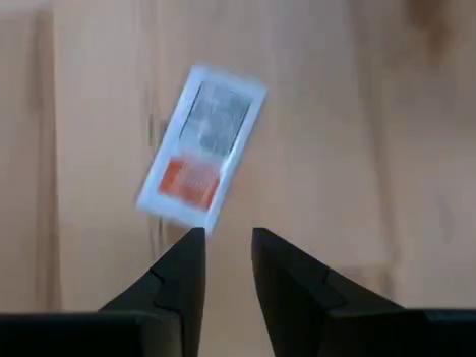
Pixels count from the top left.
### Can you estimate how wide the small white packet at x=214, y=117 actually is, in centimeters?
3 centimeters

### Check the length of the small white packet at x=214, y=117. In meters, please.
0.07 meters

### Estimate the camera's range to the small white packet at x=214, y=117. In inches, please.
5 inches

